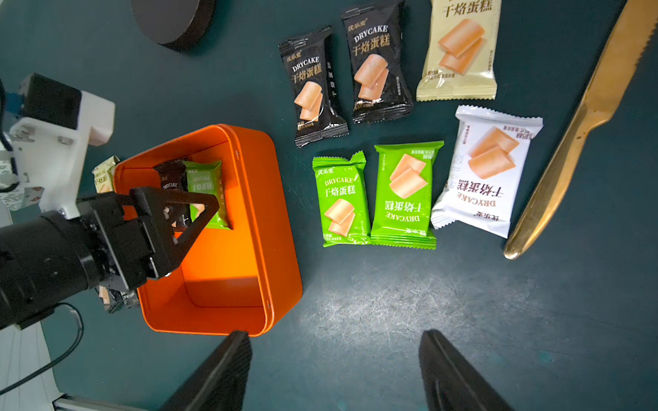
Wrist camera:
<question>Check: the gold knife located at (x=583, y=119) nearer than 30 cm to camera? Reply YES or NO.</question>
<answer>YES</answer>
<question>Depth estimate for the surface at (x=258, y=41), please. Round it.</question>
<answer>Approximately 26 cm.</answer>
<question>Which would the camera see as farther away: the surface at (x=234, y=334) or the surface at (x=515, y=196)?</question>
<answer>That would be the surface at (x=515, y=196).</answer>
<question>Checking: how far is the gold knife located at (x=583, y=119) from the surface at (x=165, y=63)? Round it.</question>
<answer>It's about 42 cm.</answer>
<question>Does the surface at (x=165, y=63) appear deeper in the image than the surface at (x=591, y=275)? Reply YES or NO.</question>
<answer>YES</answer>
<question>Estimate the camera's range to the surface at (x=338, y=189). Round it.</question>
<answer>Estimated at 23 cm.</answer>
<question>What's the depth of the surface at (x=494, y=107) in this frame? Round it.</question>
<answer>19 cm or so.</answer>
